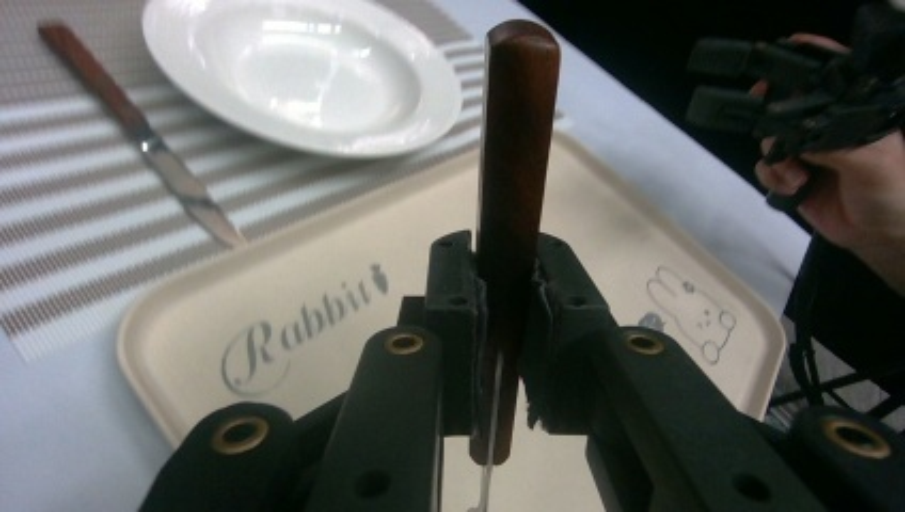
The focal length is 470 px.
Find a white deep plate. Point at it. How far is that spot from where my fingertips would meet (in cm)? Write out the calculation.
Where the fingertips would meet: pixel (492, 287), depth: about 11.4 cm
White deep plate: pixel (321, 73), depth: about 35.8 cm
Forward = object depth - fingertip depth = 35.8 - 11.4 = 24.4 cm
Right of the fingertips: about -11.1 cm
Down from the fingertips: about -14.9 cm
Distance = sqrt(forward^2 + right^2 + down^2) = sqrt(24.4^2 + (-11.1)^2 + (-14.9)^2) = 30.7 cm
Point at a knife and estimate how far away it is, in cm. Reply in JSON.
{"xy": [186, 186], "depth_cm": 25.5}
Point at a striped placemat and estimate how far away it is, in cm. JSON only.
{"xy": [99, 233], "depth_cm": 22.5}
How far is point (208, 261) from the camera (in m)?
0.223
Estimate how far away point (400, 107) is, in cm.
35.7
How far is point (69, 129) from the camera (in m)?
0.254
